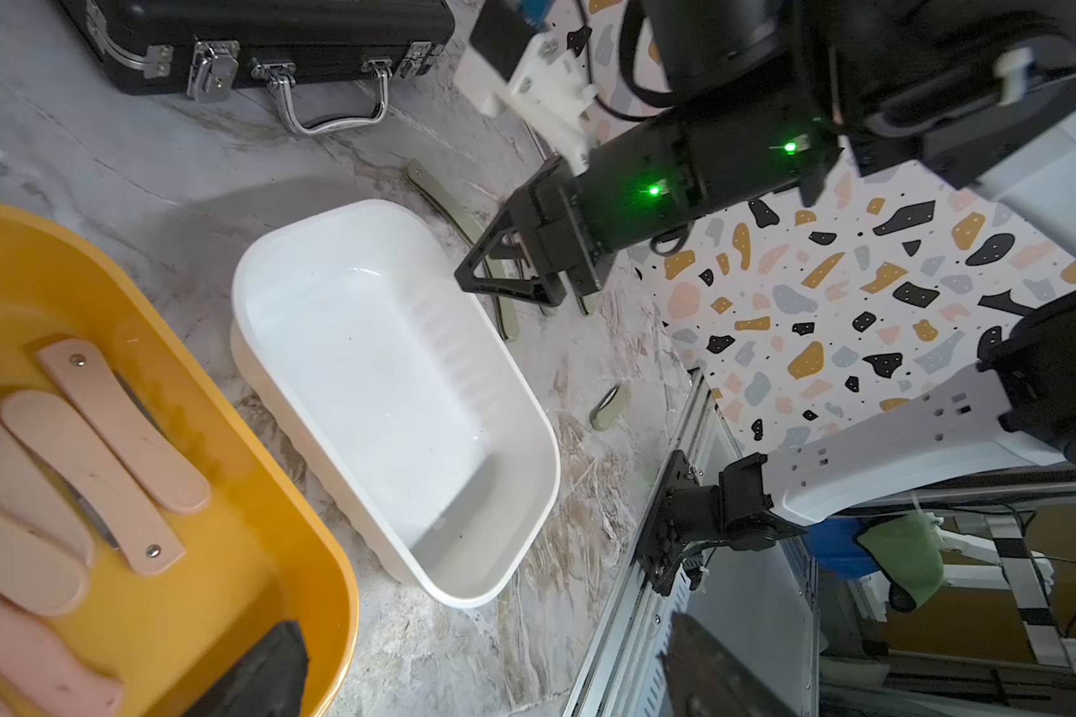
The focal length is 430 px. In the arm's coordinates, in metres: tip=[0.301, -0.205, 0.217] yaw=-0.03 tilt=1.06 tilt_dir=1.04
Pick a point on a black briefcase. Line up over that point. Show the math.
Black briefcase: pixel (253, 33)
Spot straight below the gripper: (250, 608)
Offset right in the image: about -0.073 m
Offset up in the image: about 0.309 m
Image right, in the arm's axes = (cos(yaw), sin(yaw)) = (cos(-0.03), sin(-0.03)) = (1.000, -0.030)
Image up, in the arm's axes = (-sin(yaw), cos(yaw)) = (0.030, 1.000)
Move = offset right * image right + offset up * image up = -0.073 * (1.000, -0.030) + 0.309 * (0.030, 1.000) = (-0.064, 0.311) m
New position = tip + move = (0.301, -0.205) + (-0.064, 0.311) = (0.237, 0.106) m
Distance to move = sqrt((-0.064)^2 + 0.311^2) = 0.318 m
Lined up to begin with (within 0.02 m)? 0.318 >= 0.02, so no
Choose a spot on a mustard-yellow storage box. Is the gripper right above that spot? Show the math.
Mustard-yellow storage box: pixel (338, 593)
Spot straight below the gripper: (250, 608)
Offset right in the image: about 0.027 m
Offset up in the image: about 0.008 m
Image right, in the arm's axes = (cos(yaw), sin(yaw)) = (cos(-0.03), sin(-0.03)) = (1.000, -0.030)
Image up, in the arm's axes = (-sin(yaw), cos(yaw)) = (0.030, 1.000)
Move = offset right * image right + offset up * image up = 0.027 * (1.000, -0.030) + 0.008 * (0.030, 1.000) = (0.027, 0.007) m
New position = tip + move = (0.301, -0.205) + (0.027, 0.007) = (0.328, -0.198) m
Distance to move = sqrt(0.027^2 + 0.007^2) = 0.028 m
Lined up (within 0.02 m)? 0.028 >= 0.02, so no
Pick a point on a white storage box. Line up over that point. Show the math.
White storage box: pixel (253, 278)
Spot straight below the gripper: (250, 608)
Offset right in the image: about -0.042 m
Offset up in the image: about 0.157 m
Image right, in the arm's axes = (cos(yaw), sin(yaw)) = (cos(-0.03), sin(-0.03)) = (1.000, -0.030)
Image up, in the arm's axes = (-sin(yaw), cos(yaw)) = (0.030, 1.000)
Move = offset right * image right + offset up * image up = -0.042 * (1.000, -0.030) + 0.157 * (0.030, 1.000) = (-0.037, 0.158) m
New position = tip + move = (0.301, -0.205) + (-0.037, 0.158) = (0.264, -0.047) m
Distance to move = sqrt((-0.037)^2 + 0.158^2) = 0.162 m
Lined up to begin with (within 0.02 m)? 0.162 >= 0.02, so no
